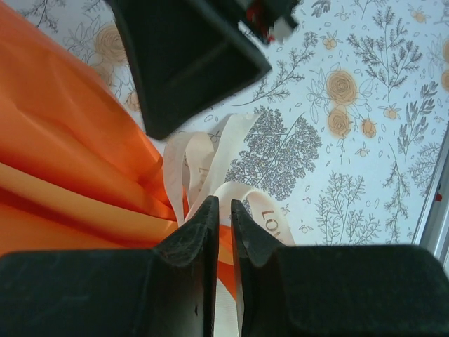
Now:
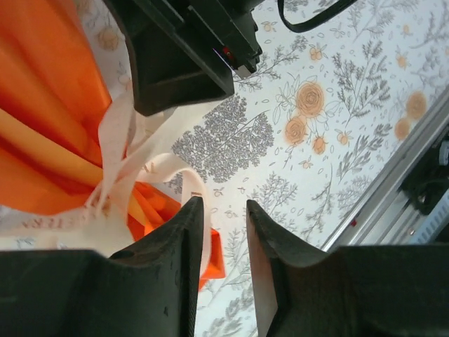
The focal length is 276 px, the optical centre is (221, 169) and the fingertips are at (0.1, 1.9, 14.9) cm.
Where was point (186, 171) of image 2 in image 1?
[251, 194]
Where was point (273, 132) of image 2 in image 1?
[317, 132]
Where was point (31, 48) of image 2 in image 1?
[76, 126]
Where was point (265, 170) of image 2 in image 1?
[324, 172]
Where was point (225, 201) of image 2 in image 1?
[295, 216]
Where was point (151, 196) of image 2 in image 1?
[224, 234]
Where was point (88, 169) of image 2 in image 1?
[156, 225]
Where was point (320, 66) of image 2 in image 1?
[339, 52]
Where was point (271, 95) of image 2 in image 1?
[302, 96]
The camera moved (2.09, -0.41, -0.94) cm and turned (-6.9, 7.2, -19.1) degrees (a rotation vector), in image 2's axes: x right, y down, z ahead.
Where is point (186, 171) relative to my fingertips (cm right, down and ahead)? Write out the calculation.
In image 1: (251, 194)
Lens distortion: small
Corrected for the turn = (251, 194) rotated by (6.9, -7.2, 19.1) degrees = (212, 164)
Disparity in x = 212 - 186 = 26 px
Pixels from centre = 212 - 221 = -9 px
Depth = (focal length * move right - pixels from centre * move ahead) / disparity = (276 * 2.09 - (-9) * (-0.94)) / 26 = (576.84 - 8.46) / 26 = 568.38 / 26 = 21.9 cm
Right of the camera = (x - centre x) * depth / focal length = (186 - 221) * 21.9 / 276 = -2.8 cm
Down from the camera = (y - centre y) * depth / focal length = (171 - 169) * 21.9 / 276 = 0.2 cm
Offset = (right, down, depth) - fingertips = (-2.8, 0.2, 21.9) - (0.1, 1.9, 14.9) = (-2.9, -1.7, 7.0) cm
Is that point where the fingertips would close? no
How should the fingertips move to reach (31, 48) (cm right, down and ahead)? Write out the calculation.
In image 1: (76, 126)
Lens distortion: too large to triangulate
Depth ~ 16.2 cm
Right of the camera ~ -11.4 cm
Down from the camera ~ -7.2 cm
Offset = (right, down, depth) - fingertips = (-11.4, -7.2, 16.2) - (0.1, 1.9, 14.9) = (-11.5, -9.1, 1.3) cm
Is that point where the fingertips would close? no
